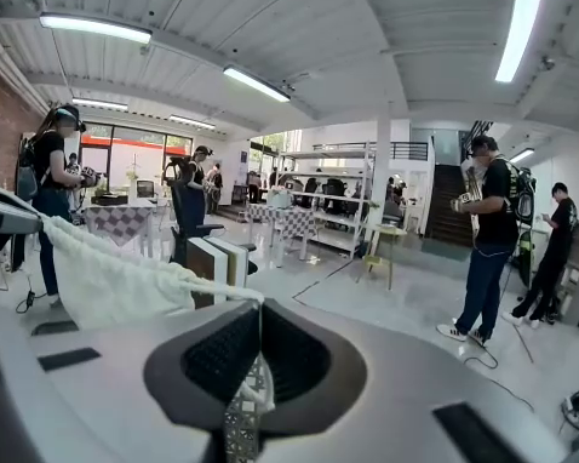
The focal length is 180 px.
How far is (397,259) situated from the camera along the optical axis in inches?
130.29

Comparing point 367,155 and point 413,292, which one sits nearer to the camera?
point 413,292

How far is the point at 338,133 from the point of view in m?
4.806

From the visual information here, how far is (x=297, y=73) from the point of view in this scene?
221.6cm

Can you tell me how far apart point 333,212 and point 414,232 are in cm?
273.0

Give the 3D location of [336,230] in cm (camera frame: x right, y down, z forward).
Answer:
(105.7, -0.5, 413.8)

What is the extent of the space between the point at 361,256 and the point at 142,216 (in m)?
3.301

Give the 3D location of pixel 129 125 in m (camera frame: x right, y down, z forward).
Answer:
(-4.098, -2.673, 3.134)

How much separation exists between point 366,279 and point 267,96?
11.882 feet

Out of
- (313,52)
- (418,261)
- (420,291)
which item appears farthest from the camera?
(418,261)

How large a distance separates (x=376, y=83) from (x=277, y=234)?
11.086ft

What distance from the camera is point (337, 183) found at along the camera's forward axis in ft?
12.655

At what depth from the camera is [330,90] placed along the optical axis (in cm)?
261.5

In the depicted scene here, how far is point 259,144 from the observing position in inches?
184.81

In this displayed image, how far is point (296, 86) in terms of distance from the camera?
8.471 feet

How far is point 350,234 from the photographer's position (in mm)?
3914

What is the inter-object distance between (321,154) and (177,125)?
389.5 cm

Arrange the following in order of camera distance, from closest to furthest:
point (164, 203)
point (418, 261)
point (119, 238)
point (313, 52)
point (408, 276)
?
point (119, 238), point (313, 52), point (408, 276), point (418, 261), point (164, 203)

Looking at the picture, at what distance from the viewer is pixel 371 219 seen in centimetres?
317.7

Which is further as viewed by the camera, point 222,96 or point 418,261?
point 418,261

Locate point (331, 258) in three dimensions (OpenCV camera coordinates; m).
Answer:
(0.706, 0.463, 3.095)

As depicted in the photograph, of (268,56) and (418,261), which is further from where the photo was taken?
(418,261)

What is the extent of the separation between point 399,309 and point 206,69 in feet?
13.666
